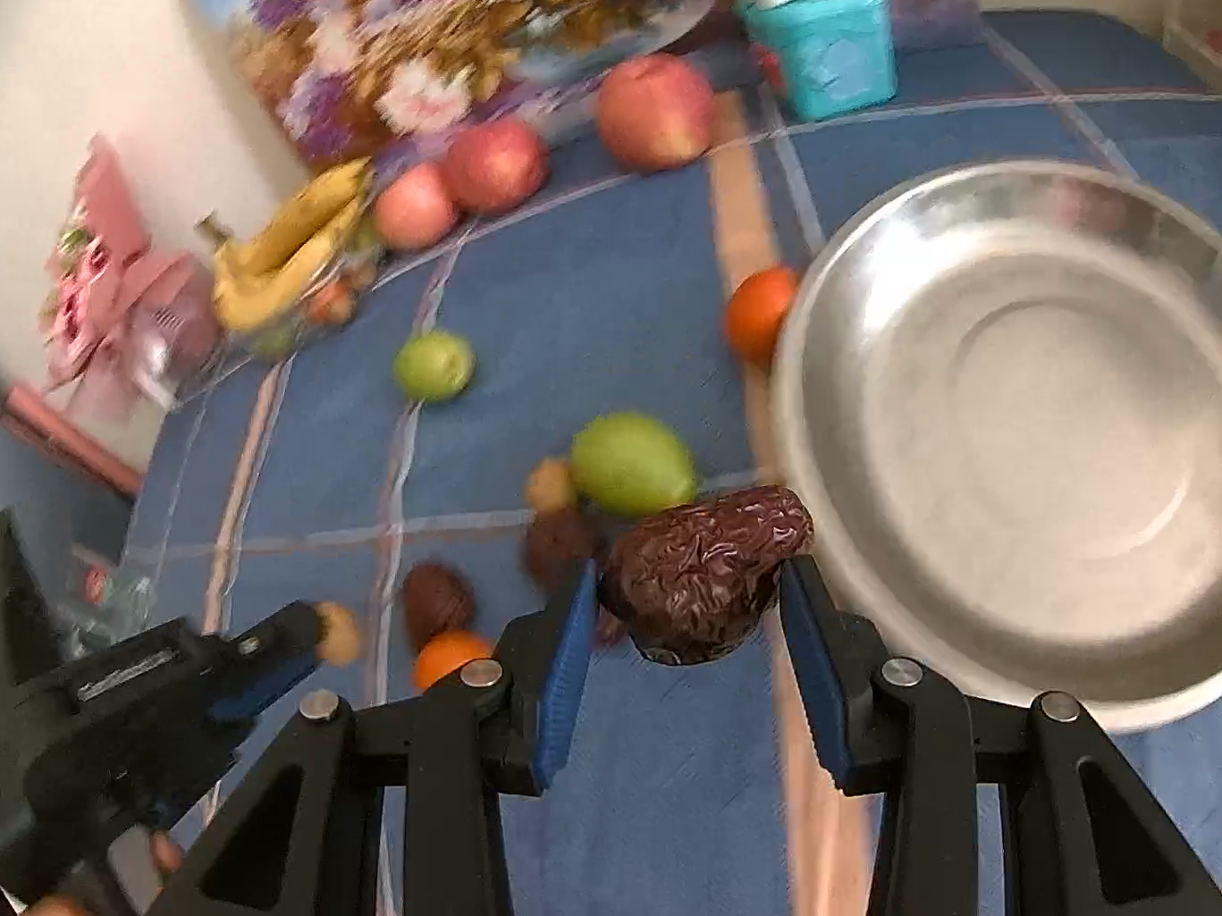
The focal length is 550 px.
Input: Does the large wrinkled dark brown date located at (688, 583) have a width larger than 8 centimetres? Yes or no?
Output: no
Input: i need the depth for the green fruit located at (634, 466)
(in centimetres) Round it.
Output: 19 centimetres, roughly.
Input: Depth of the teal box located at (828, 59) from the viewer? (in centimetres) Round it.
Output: Somewhere near 26 centimetres.
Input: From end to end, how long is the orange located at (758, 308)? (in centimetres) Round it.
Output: I'd guess 4 centimetres.
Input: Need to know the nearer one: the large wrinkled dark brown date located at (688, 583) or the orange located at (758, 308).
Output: It's the large wrinkled dark brown date.
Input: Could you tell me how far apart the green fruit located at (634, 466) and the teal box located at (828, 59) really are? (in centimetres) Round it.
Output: My estimate is 26 centimetres.
